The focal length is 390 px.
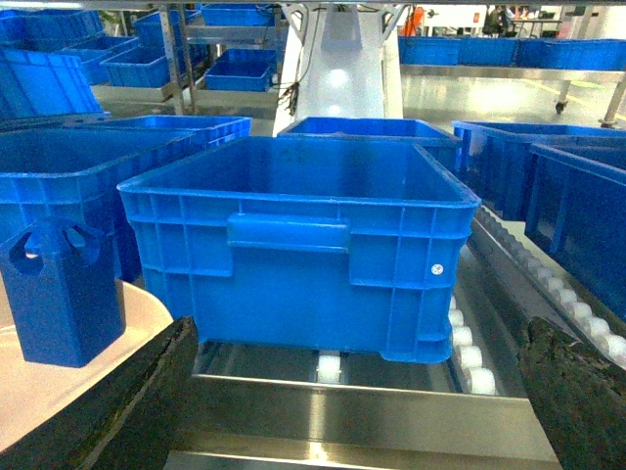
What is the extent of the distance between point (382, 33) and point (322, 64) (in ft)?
0.742

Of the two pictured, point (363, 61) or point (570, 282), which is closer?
point (570, 282)

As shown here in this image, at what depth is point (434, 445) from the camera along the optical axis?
13.26 inches

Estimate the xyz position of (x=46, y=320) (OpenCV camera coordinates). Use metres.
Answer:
(-0.210, 0.060, 0.304)

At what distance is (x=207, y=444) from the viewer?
352mm

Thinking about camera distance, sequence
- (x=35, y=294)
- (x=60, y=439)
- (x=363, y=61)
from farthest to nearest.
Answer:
1. (x=363, y=61)
2. (x=35, y=294)
3. (x=60, y=439)

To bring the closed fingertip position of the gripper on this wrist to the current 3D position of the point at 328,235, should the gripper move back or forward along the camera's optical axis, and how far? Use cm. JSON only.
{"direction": "forward", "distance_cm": 22.0}

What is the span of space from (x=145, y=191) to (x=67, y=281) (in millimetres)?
93

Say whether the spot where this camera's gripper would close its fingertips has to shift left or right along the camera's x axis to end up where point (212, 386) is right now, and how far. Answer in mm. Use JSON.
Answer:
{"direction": "left", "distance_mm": 97}

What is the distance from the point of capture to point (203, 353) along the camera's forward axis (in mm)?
400

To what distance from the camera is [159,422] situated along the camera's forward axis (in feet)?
0.268

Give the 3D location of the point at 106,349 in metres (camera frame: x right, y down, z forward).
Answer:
(-0.190, 0.095, 0.352)

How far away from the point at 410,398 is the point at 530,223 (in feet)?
1.730

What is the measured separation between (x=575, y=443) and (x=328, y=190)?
2.266 feet

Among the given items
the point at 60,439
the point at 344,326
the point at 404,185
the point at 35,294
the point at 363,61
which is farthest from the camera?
the point at 363,61

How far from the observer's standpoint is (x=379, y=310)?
36.5 centimetres

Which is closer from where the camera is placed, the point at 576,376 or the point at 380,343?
the point at 576,376

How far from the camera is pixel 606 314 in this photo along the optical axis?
53.3 cm

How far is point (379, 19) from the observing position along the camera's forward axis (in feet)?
4.305

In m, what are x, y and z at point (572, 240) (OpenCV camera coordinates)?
(0.384, -0.005, 0.587)

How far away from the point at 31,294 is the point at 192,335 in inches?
10.81

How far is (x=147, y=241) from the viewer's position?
36.1 cm

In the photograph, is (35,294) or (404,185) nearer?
(35,294)

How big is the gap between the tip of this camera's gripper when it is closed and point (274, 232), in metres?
0.230

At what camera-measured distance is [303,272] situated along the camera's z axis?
0.354m

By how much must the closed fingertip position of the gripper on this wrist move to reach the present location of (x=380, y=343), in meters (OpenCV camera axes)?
(0.051, 0.073, 0.279)

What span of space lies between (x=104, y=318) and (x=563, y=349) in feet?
1.166
